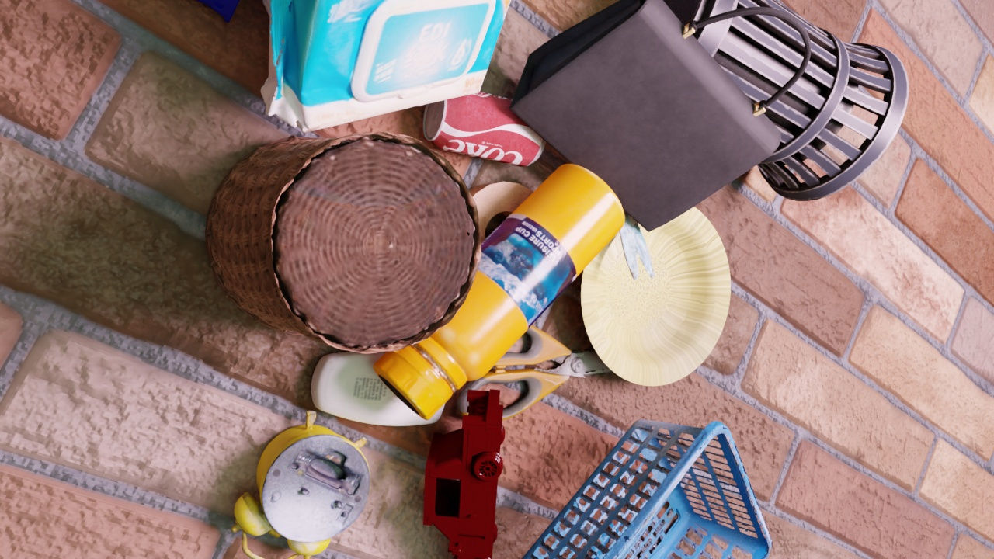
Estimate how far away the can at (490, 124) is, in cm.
60.1
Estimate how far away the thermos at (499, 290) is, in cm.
57.6
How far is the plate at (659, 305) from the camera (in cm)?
70.8
